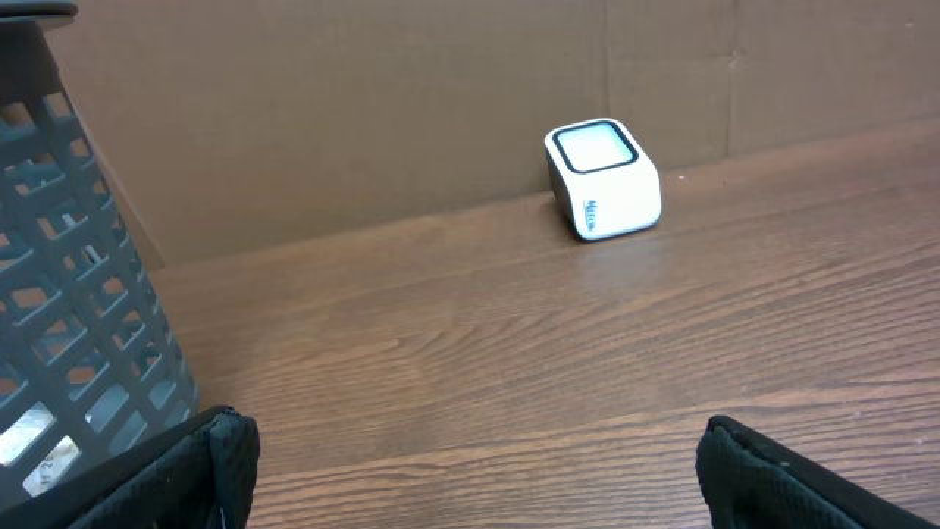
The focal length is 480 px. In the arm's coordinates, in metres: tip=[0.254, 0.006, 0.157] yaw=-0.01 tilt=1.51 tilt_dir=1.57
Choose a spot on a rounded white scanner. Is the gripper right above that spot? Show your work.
Rounded white scanner: at (605, 177)
Where the gripper would land: below the picture
Error right in the picture ≈ 0.115 m
Error up in the picture ≈ 0.382 m
Picture right, in the arm's axes = (cos(yaw), sin(yaw)) = (cos(-0.01), sin(-0.01)) = (1.000, -0.010)
Picture up, in the arm's axes = (-sin(yaw), cos(yaw)) = (0.010, 1.000)
Move = error right · picture right + error up · picture up = 0.115 · (1.000, -0.010) + 0.382 · (0.010, 1.000) = (0.119, 0.381) m
Goal = tip + move = (0.254, 0.006) + (0.119, 0.381) = (0.373, 0.387) m
Distance to move = √(0.119² + 0.381²) = 0.399 m
Lined up (within 0.02 m)? 0.399 ≥ 0.02, so no
